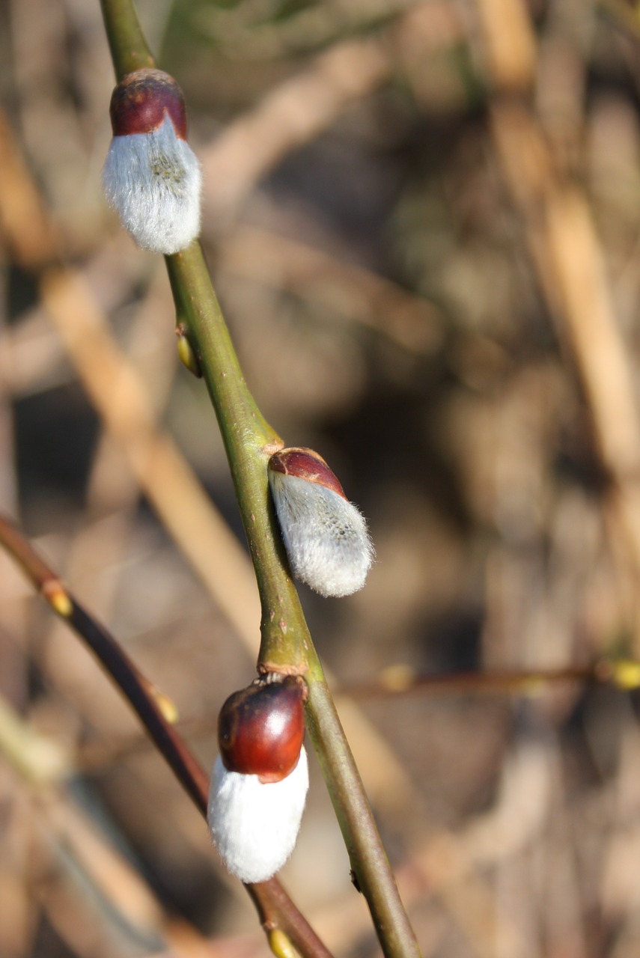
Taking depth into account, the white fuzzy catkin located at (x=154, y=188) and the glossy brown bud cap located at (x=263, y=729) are 4 centimeters apart.
